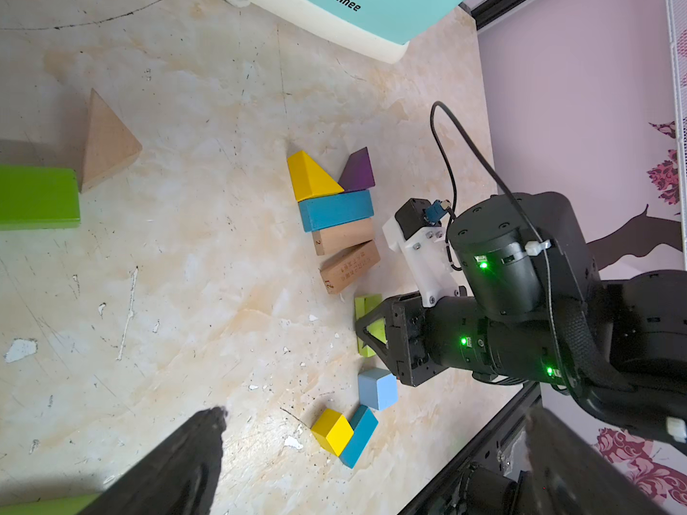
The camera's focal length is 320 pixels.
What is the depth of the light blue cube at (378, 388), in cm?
34.5
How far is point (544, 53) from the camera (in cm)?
63.5
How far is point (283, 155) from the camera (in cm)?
31.8
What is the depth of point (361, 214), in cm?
36.4
